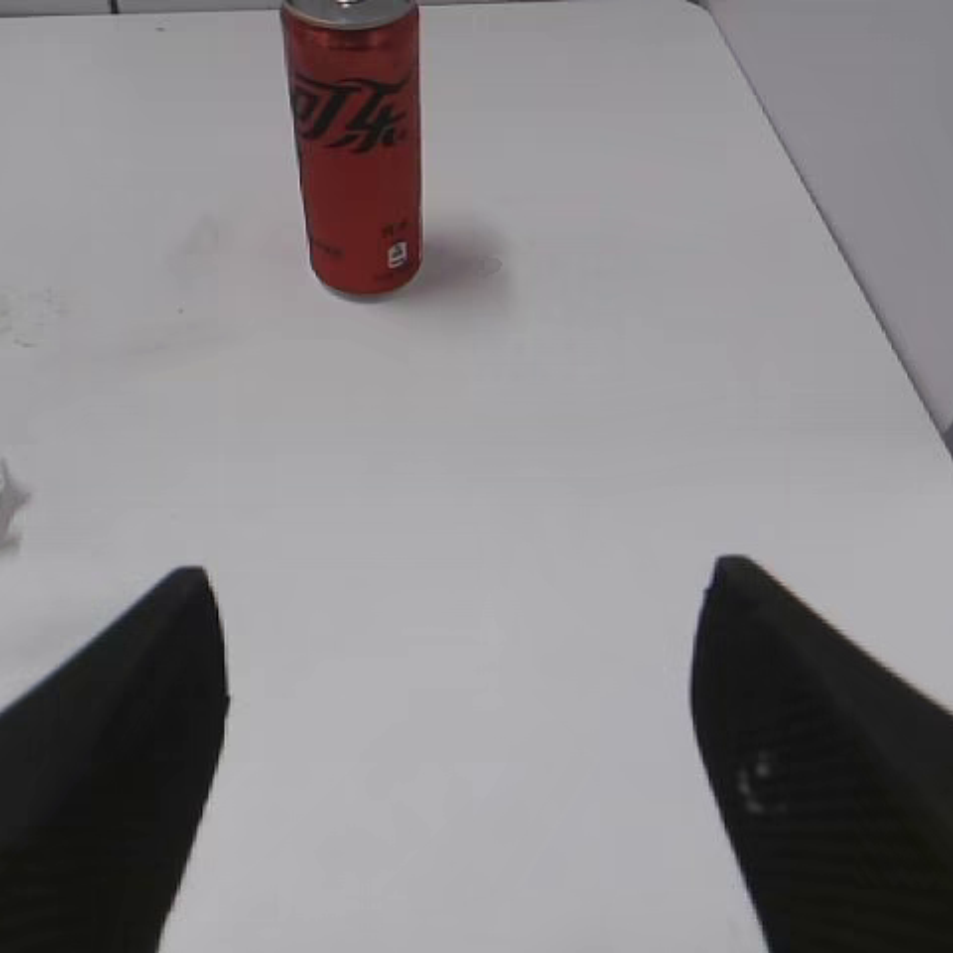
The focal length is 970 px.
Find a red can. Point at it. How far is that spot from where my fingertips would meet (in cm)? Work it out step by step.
Where the fingertips would meet: pixel (467, 644), depth ≈ 12.1 cm
Red can: pixel (352, 141), depth ≈ 40.8 cm
Ahead = object depth - fingertip depth = 40.8 - 12.1 = 28.7 cm
Right of the fingertips ≈ -5.1 cm
Down from the fingertips ≈ -15.0 cm
Distance = sqrt(ahead^2 + right^2 + down^2) = sqrt(28.7^2 + (-5.1)^2 + (-15.0)^2) = 32.8 cm
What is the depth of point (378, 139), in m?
0.41
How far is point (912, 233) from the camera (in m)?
0.45
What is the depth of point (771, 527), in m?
0.40
